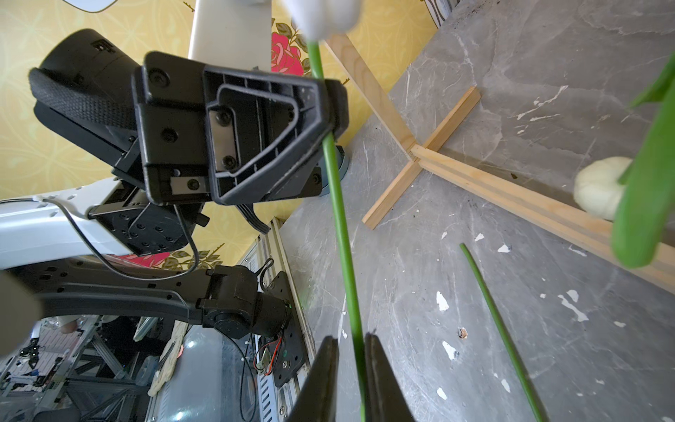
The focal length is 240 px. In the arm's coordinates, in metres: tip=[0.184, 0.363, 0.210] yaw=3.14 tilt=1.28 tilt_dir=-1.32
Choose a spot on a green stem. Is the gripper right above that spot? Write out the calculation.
Green stem: pixel (526, 383)
Going straight down, the gripper lands at: (491, 400)
Error right in the picture ≈ 0.031 m
Error up in the picture ≈ 0.009 m
Picture right, in the arm's axes = (cos(yaw), sin(yaw)) = (cos(3.14), sin(3.14)) = (-1.000, 0.002)
Picture up, in the arm's axes = (-sin(yaw), cos(yaw)) = (-0.002, -1.000)
Move = error right × picture right + error up × picture up = 0.031 × (-1.000, 0.002) + 0.009 × (-0.002, -1.000) = (-0.031, -0.009) m
Goal = tip + move = (0.184, 0.363) + (-0.031, -0.009) = (0.153, 0.354) m
Distance to move = √((-0.031)² + (-0.009)²) = 0.032 m
Lined up (within 0.02 m)? 0.032 ≥ 0.02, so no
